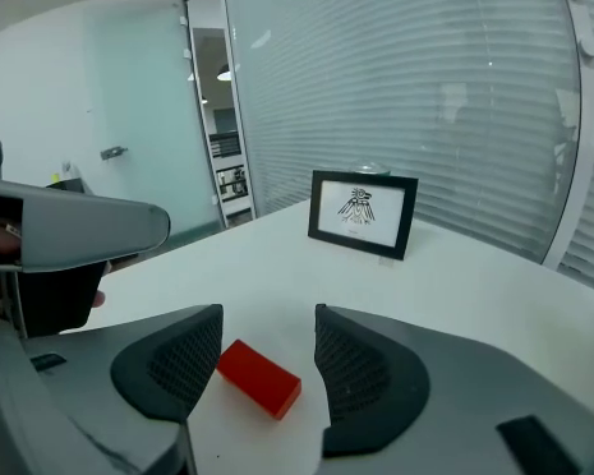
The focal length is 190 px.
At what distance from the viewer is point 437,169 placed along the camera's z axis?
1.046 ft

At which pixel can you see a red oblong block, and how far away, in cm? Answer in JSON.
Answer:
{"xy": [258, 378], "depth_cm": 12.3}

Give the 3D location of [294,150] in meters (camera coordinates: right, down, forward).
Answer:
(-0.004, -0.292, 0.604)

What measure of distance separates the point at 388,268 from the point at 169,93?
72.91 inches

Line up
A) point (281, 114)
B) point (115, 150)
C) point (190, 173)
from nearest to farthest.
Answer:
point (281, 114) → point (115, 150) → point (190, 173)

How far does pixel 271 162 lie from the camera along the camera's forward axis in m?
0.74

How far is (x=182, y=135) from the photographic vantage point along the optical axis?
130.7cm

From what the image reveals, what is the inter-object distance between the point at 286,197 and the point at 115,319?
26.07 inches

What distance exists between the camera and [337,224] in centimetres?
29.3

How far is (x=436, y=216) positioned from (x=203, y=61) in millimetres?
2925

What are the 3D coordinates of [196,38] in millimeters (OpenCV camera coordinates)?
(-981, -2007, 1177)

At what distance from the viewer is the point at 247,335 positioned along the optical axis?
0.19 meters

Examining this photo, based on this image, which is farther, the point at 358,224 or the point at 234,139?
the point at 234,139

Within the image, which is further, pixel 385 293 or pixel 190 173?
pixel 190 173

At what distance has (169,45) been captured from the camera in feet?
2.94

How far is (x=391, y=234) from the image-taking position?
25.4cm

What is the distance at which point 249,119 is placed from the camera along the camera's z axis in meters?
0.73

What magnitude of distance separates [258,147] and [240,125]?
17.5 centimetres
